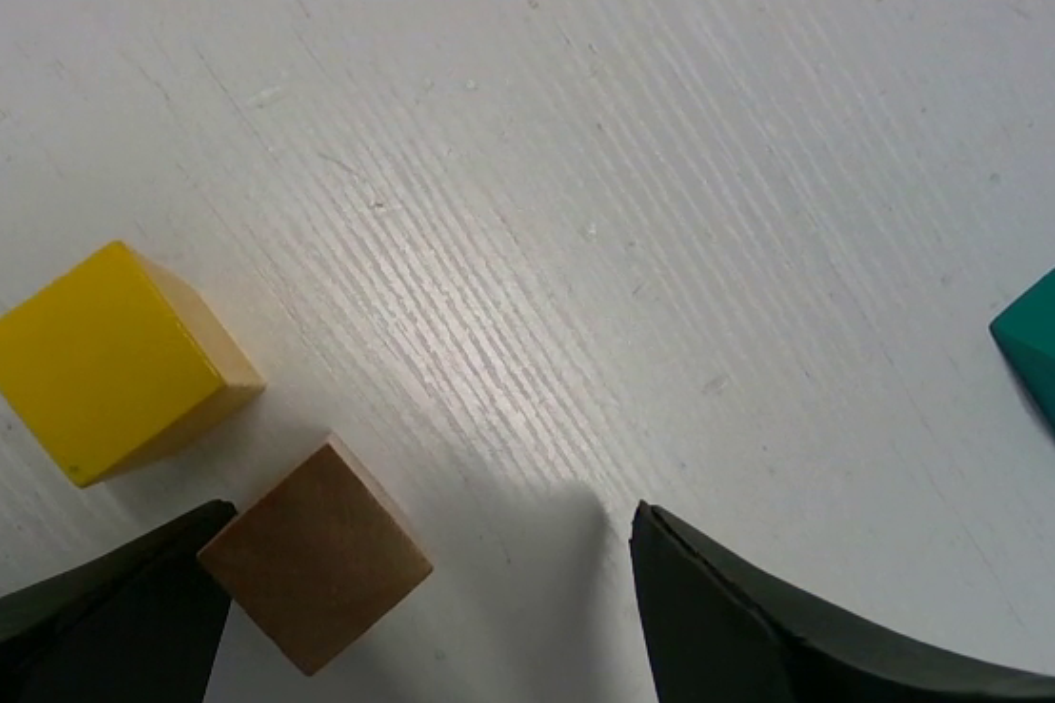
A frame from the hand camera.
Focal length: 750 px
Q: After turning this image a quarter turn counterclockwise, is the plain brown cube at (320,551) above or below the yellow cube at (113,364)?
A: above
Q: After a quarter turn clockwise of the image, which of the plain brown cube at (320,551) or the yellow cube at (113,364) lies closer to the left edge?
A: the plain brown cube
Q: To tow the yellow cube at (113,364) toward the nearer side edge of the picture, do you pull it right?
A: no
